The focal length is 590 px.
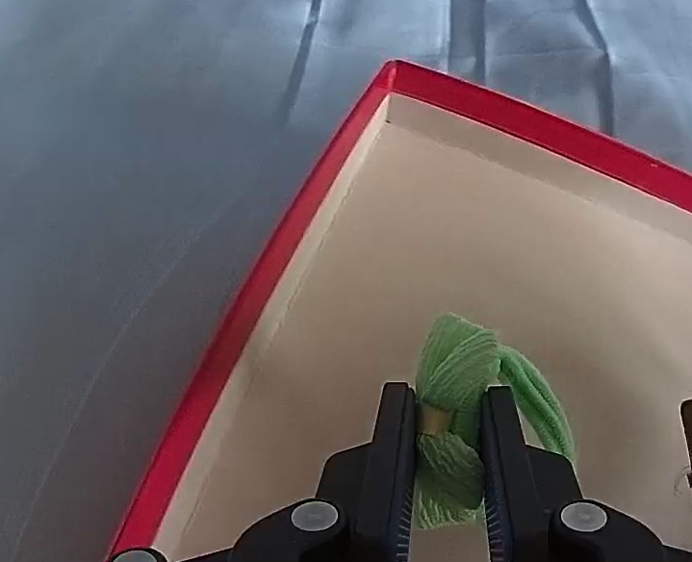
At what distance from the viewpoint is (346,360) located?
0.163m

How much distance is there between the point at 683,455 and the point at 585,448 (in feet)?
0.112

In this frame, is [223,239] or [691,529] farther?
[223,239]

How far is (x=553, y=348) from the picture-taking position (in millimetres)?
170

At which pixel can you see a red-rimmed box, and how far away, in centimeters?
(282, 242), 15.2 centimeters

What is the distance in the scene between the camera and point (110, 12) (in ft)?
0.832

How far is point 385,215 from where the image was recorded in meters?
0.189

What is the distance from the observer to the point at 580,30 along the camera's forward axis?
0.243m

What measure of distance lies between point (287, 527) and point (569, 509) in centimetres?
3.9

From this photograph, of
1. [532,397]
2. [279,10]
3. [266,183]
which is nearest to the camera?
[532,397]

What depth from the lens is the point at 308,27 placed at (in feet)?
0.854

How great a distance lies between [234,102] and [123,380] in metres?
0.124

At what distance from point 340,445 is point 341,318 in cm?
3.7

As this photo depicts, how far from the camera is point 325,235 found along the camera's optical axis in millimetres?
181

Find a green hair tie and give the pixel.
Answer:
[464,382]

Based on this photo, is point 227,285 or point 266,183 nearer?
point 227,285

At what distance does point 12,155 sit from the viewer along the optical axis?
0.682 feet

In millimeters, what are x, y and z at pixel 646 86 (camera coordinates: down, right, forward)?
(-85, 128, 223)

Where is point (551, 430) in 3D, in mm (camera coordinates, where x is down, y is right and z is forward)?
(33, 44, 122)
